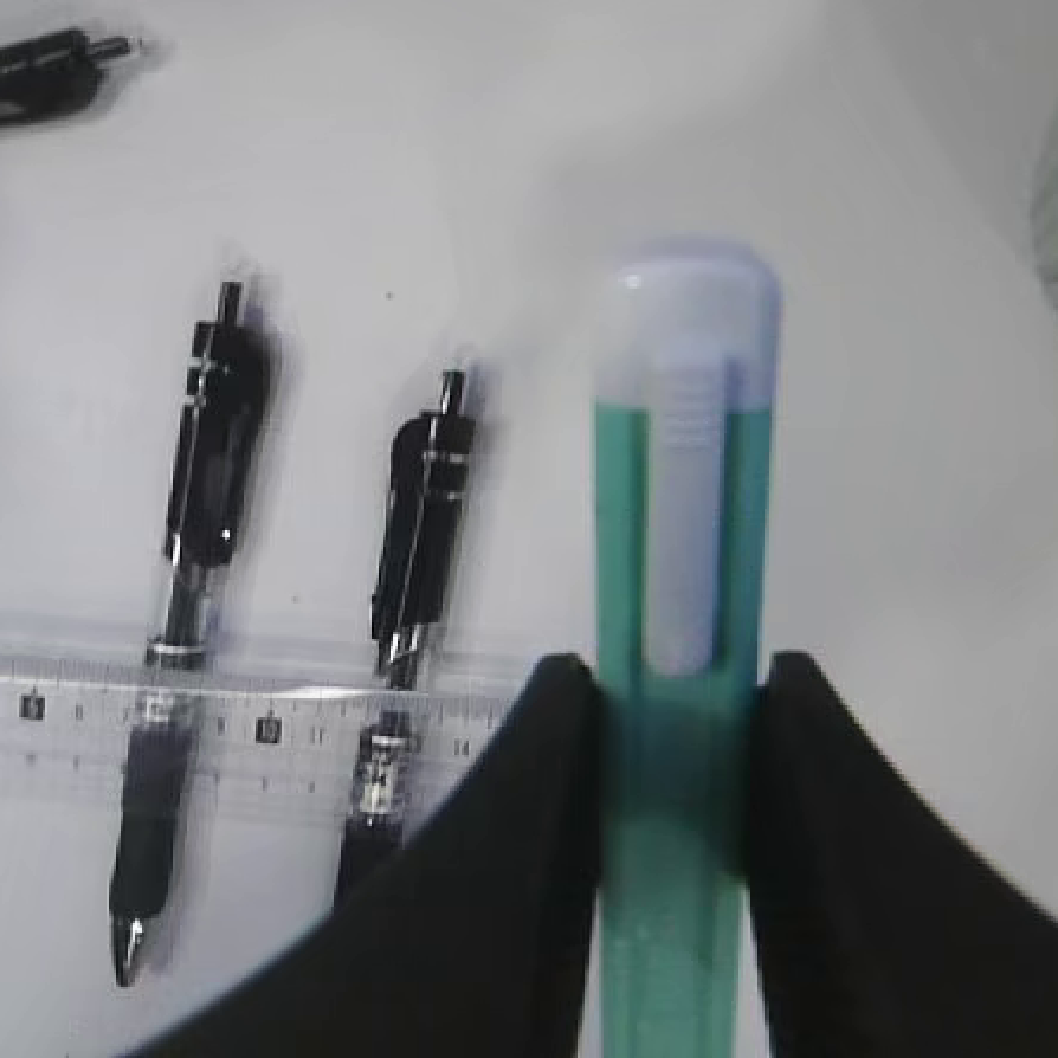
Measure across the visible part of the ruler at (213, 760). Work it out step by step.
Physical size ≈ 3.0 cm
Endpoints: (212, 808), (216, 675)
Apparent size = sqrt((216 - 212)^2 + (808 - 675)^2) = 133 px
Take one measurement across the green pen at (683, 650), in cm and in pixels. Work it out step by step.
Physical size ≈ 1.4 cm
Endpoints: (599, 645), (755, 655)
Apparent size = sqrt((755 - 599)^2 + (655 - 645)^2) = 156 px
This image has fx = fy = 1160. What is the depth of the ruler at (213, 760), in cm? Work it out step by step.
Distance from the camera = focal length * physical size / apparent size = 1160 * 3.0 / 133 = 26.2 cm
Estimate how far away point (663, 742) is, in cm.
10.5
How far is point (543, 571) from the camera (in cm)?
24.4
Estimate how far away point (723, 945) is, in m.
0.115
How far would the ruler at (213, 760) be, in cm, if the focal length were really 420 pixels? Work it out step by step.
Distance from the camera = focal length * physical size / apparent size = 420 * 3.0 / 133 = 9.5 cm
